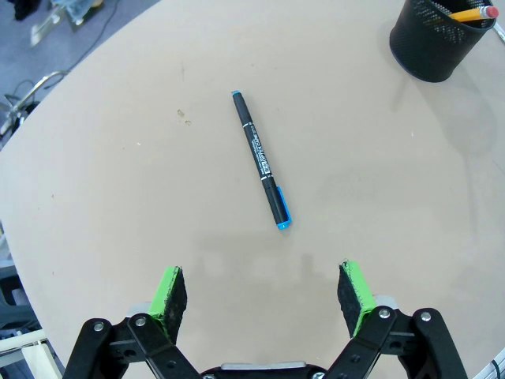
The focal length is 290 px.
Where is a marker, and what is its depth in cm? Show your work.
Position in the image: (260, 160)
Edges: (238, 91), (286, 228)
Span in the image = √((286 − 238)² + (228 − 91)²) = 145 px
True span ≈ 13.2 cm
Depth = focal length × true span ÷ span in the image = 290 × 13.2 ÷ 145 = 26.4 cm
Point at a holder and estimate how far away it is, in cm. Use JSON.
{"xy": [442, 37], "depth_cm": 17.2}
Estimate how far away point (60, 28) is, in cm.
148.7
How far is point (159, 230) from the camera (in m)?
0.26
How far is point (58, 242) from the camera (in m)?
0.28
